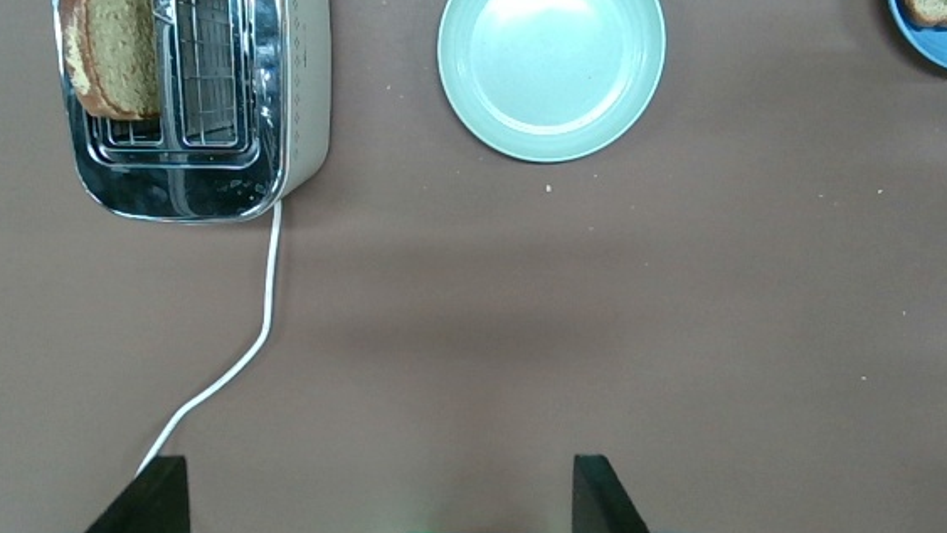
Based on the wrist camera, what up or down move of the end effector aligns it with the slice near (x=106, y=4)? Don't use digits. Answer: Up: eighteen centimetres
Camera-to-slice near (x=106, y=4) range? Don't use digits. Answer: Forty centimetres
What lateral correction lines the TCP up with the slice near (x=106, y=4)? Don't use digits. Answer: Left: nineteen centimetres
